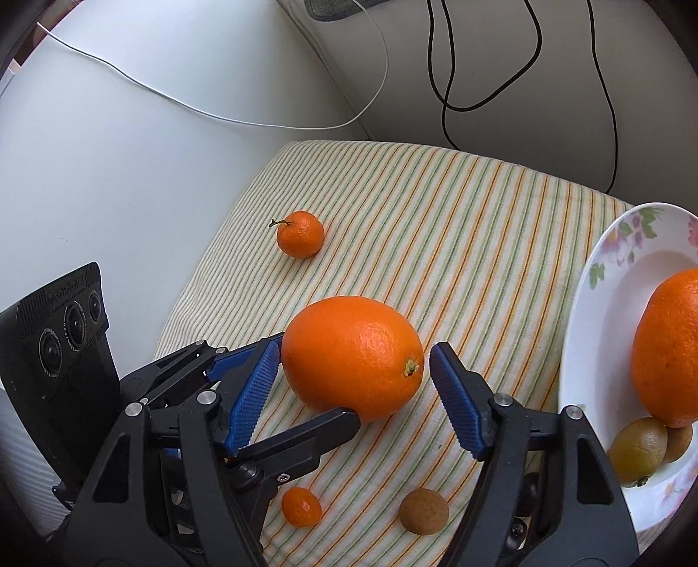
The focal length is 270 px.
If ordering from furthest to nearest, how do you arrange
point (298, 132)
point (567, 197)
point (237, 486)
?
point (298, 132)
point (567, 197)
point (237, 486)

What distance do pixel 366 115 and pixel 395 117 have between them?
0.060m

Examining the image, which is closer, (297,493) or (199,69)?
(297,493)

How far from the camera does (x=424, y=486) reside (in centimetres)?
10.8

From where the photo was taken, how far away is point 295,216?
7.82 inches

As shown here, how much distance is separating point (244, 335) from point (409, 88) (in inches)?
14.04

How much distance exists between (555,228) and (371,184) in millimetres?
147

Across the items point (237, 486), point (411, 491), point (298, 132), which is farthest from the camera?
point (298, 132)

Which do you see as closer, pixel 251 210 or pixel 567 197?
pixel 567 197

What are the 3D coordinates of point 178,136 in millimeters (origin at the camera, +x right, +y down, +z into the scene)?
(-199, -161, 232)

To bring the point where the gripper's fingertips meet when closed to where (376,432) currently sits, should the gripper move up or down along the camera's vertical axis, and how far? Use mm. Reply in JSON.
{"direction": "down", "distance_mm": 52}

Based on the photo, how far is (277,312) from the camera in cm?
20.5

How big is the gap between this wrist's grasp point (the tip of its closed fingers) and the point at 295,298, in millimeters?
87

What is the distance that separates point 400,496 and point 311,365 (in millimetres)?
95

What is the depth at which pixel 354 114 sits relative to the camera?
41.0 centimetres

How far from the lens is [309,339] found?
0.112 meters

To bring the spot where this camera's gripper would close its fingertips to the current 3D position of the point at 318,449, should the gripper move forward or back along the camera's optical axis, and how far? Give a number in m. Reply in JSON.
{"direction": "back", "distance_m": 0.042}

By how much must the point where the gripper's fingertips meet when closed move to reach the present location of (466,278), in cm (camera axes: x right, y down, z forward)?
(6.7, -3.5, 1.9)

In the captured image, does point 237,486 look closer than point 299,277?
Yes

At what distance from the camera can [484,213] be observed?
157mm

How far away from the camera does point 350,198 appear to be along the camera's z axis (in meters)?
0.220

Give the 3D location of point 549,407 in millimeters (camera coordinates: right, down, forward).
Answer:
(102, 67, 96)

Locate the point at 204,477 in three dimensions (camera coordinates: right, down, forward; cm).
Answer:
(-3.4, 4.7, 4.2)

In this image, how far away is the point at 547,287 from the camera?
122 mm

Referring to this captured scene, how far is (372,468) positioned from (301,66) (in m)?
0.464

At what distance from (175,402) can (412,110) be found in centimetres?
42.1

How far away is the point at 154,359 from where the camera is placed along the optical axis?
0.901ft
